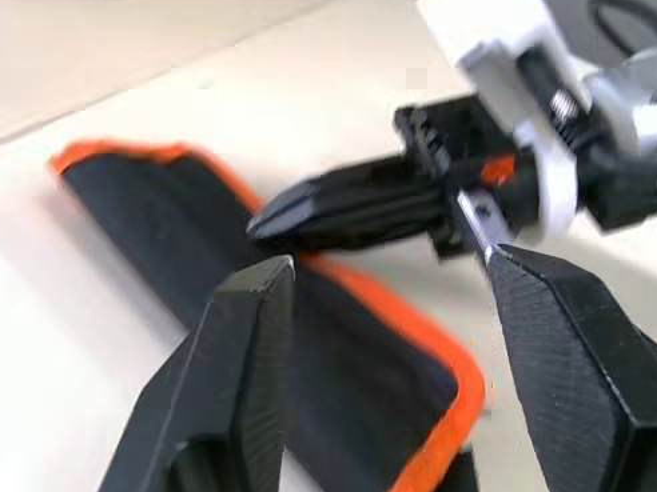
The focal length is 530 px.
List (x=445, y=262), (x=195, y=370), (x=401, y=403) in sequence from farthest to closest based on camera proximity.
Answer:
1. (x=445, y=262)
2. (x=401, y=403)
3. (x=195, y=370)

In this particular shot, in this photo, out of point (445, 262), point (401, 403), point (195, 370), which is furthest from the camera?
point (445, 262)

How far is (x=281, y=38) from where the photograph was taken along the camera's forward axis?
353mm

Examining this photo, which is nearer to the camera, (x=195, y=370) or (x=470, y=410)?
(x=195, y=370)

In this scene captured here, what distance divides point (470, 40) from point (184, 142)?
0.141 m

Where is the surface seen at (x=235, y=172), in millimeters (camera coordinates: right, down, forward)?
(-41, -33, 234)

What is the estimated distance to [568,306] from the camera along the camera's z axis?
0.231 feet

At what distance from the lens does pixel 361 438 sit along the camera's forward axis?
16.1 cm

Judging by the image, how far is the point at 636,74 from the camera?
18.9 centimetres

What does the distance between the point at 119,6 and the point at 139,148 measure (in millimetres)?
143

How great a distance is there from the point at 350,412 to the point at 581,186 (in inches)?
4.60

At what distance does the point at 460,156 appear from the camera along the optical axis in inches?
7.35

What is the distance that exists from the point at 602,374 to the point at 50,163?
0.688ft

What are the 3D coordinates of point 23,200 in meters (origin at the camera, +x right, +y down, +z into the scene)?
(-0.113, -0.017, 0.195)

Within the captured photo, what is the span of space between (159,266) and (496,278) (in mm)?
126

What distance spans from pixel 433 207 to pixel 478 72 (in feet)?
0.186

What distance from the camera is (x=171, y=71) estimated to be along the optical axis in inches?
11.10

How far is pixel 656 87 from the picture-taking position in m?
0.185

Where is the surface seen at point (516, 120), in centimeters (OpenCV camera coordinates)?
(6.2, -4.1, 16.9)

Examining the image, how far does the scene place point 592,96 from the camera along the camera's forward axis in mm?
182

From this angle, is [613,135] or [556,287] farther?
[613,135]

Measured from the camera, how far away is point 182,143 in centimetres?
23.6

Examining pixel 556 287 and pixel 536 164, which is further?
pixel 536 164
